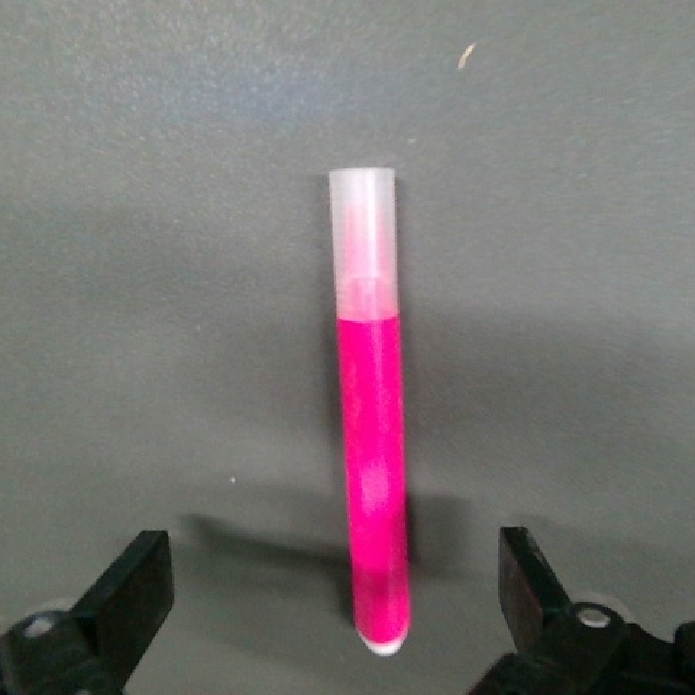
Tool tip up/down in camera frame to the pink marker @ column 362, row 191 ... up
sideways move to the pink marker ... 0.8 cm to the right
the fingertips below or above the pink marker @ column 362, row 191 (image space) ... below
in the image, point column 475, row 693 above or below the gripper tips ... below
